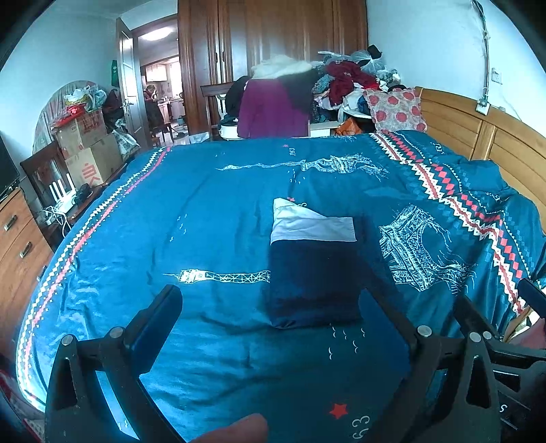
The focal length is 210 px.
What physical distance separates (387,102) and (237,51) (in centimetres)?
148.0

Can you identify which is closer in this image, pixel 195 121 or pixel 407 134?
pixel 407 134

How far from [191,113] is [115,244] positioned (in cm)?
185.9

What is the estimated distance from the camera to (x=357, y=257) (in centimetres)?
45.7

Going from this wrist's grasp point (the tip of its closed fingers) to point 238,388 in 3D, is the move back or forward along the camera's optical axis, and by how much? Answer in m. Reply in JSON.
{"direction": "forward", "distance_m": 0.123}

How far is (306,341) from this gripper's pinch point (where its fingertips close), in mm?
262

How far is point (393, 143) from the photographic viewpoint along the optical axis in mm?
994

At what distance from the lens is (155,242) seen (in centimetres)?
52.8

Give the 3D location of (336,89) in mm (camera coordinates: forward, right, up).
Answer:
(1341, 507, 1087)

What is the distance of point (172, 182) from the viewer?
806 mm

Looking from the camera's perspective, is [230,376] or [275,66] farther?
[275,66]

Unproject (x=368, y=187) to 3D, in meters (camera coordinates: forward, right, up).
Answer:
(0.719, 0.359, 0.147)

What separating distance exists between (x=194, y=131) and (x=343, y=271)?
6.972 feet

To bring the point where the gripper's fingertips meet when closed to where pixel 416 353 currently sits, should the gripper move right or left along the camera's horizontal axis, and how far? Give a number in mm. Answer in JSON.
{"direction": "right", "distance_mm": 54}

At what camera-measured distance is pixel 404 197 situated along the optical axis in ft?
2.17

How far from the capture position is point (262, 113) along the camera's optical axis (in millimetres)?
1437

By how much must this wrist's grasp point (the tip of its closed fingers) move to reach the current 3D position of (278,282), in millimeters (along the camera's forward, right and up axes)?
(288, 12, -79)

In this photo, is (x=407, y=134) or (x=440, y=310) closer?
(x=440, y=310)

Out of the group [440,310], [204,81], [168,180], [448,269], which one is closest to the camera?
[440,310]

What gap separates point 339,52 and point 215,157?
180.6 centimetres

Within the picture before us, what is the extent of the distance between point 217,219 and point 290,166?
0.44 m

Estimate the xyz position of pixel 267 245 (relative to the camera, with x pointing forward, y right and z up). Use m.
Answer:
(0.527, -0.013, -0.047)

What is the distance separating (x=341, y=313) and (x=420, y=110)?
1.59 metres

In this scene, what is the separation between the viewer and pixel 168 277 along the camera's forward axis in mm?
434

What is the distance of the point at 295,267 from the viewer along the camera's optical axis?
0.44m

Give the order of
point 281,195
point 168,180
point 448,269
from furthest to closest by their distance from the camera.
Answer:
point 168,180 > point 281,195 > point 448,269

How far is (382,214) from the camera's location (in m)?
0.60
